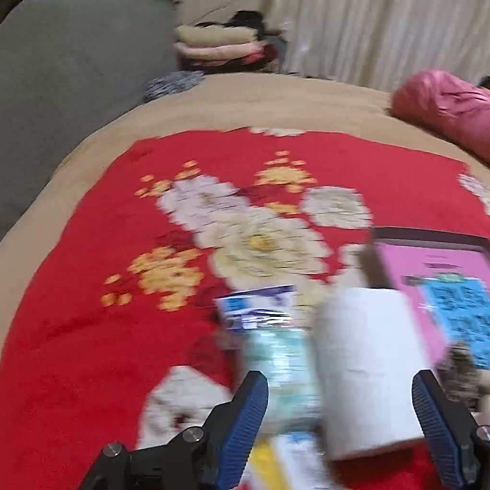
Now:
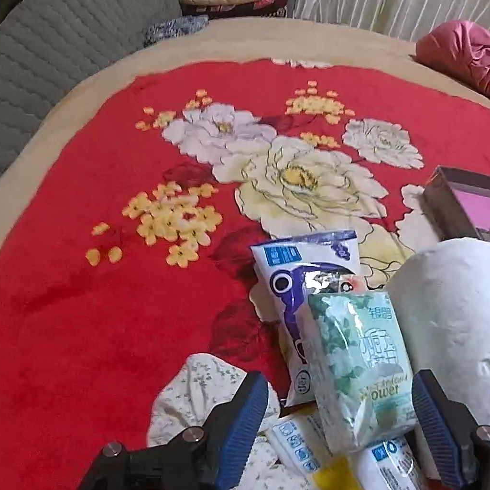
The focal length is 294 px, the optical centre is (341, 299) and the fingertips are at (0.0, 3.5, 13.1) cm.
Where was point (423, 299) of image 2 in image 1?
[324, 331]
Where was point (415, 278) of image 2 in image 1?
[320, 318]
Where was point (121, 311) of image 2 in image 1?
[125, 340]
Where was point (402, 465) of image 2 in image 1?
[313, 450]
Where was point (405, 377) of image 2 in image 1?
[311, 386]
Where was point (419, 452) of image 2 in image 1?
[327, 441]
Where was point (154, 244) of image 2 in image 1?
[152, 293]
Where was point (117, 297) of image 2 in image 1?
[123, 329]
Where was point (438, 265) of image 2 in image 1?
[335, 308]
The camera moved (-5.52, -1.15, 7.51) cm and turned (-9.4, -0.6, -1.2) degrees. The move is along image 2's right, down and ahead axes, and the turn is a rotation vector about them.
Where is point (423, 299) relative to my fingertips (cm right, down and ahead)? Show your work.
Match in image 1: (324, 331)
Lens distortion: small
With the camera's turn undone = (324, 331) rotated by (9.4, 0.6, 1.2) degrees = (327, 282)
Disparity in x = 327 - 423 = -96 px
Pixels from centre = 327 - 341 = -14 px
Depth = (focal length * move right - pixels from centre * move ahead) / disparity = (294 * (-5.52) - (-14) * 7.51) / (-96) = (-1622.88 - (-105.14)) / (-96) = -1517.74 / (-96) = 15.8 cm
Right of the camera = (x - centre x) * depth / focal length = (423 - 341) * 15.8 / 294 = 4.4 cm
Down from the camera = (y - centre y) * depth / focal length = (299 - 299) * 15.8 / 294 = 0.0 cm
Offset = (right, down, depth) - fingertips = (4.4, 0.0, 15.8) - (0.0, 3.5, 13.1) = (4.4, -3.5, 2.7) cm
Between the fingers? no
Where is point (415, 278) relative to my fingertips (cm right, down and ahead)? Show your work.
Match in image 1: (320, 318)
Lens distortion: small
With the camera's turn undone = (320, 318) rotated by (9.4, 0.6, 1.2) degrees = (323, 269)
Disparity in x = 323 - 415 = -92 px
Pixels from centre = 323 - 341 = -18 px
Depth = (focal length * move right - pixels from centre * move ahead) / disparity = (294 * (-5.52) - (-18) * 7.51) / (-92) = (-1622.88 - (-135.18)) / (-92) = -1487.7 / (-92) = 16.2 cm
Right of the camera = (x - centre x) * depth / focal length = (415 - 341) * 16.2 / 294 = 4.1 cm
Down from the camera = (y - centre y) * depth / focal length = (278 - 299) * 16.2 / 294 = -1.2 cm
Offset = (right, down, depth) - fingertips = (4.1, -1.2, 16.2) - (0.0, 3.5, 13.1) = (4.1, -4.7, 3.1) cm
Between the fingers? no
